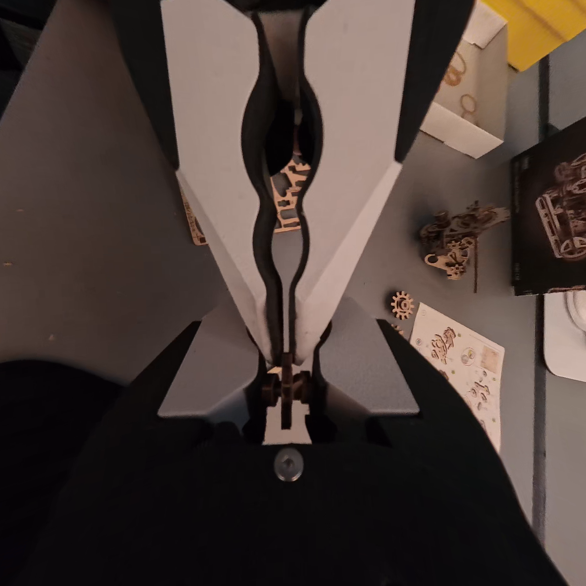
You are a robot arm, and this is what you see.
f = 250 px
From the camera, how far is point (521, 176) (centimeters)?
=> 33
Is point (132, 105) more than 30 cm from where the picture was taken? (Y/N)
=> N
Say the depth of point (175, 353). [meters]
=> 0.08
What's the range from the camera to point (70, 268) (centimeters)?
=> 17
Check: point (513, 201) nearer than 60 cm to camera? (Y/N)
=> Y
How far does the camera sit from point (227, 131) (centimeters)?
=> 6
